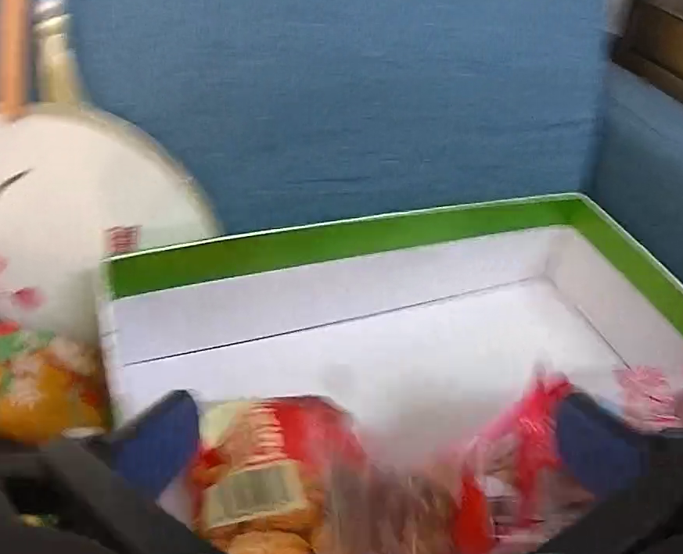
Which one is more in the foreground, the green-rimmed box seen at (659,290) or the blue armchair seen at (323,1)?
blue armchair

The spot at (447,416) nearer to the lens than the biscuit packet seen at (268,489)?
No.

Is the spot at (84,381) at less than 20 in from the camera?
Yes.

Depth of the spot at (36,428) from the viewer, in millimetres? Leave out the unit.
204

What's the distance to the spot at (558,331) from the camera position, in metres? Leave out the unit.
0.337

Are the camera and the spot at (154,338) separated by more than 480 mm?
No.

